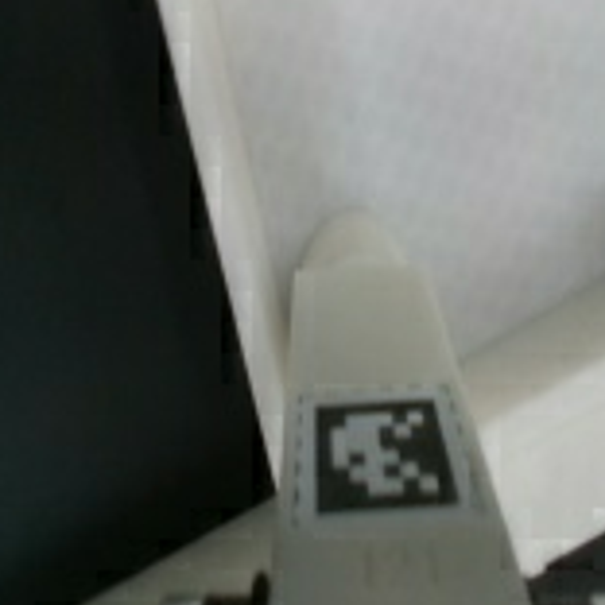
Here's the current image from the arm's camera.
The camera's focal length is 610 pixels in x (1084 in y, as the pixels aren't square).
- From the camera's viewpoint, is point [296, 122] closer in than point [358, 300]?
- no
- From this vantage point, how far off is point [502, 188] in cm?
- Roughly 16.3 centimetres from the viewpoint.
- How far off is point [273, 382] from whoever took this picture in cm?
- Maybe 14.8 centimetres.
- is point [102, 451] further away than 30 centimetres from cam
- no
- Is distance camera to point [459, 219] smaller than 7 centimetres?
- no
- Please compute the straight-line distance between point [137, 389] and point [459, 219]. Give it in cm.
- approx 9.5 centimetres
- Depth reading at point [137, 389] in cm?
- Somewhere near 18.0 centimetres.
